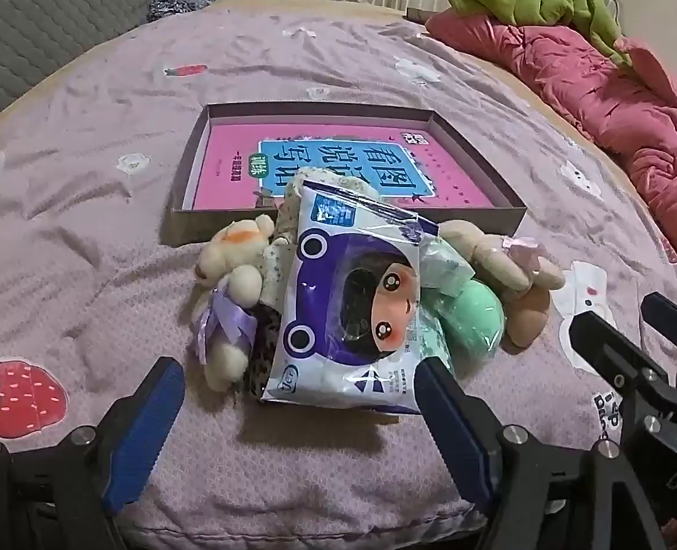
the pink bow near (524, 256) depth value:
8.9 in
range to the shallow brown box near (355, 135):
16.1 in
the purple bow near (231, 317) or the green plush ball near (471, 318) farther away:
the green plush ball
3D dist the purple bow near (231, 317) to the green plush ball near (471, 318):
5.5 in
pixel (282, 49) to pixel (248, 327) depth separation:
16.6 in
